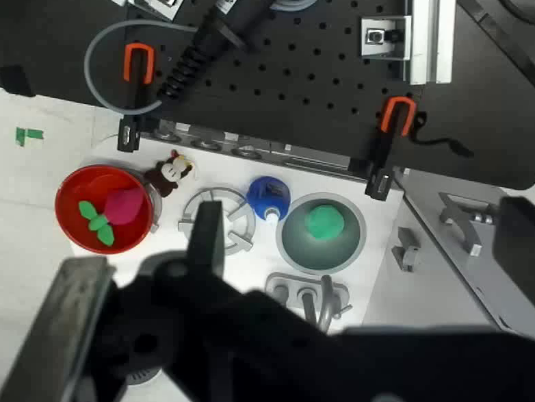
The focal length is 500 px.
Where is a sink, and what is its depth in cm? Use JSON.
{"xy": [323, 261], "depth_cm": 94.0}
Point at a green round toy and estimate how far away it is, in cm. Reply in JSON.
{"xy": [325, 222], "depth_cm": 92.2}
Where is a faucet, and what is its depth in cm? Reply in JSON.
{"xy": [327, 300], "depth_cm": 93.6}
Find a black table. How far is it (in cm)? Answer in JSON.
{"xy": [278, 83], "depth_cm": 51.0}
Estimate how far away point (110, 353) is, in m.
0.111
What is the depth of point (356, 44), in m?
0.497
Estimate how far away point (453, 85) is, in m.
0.515
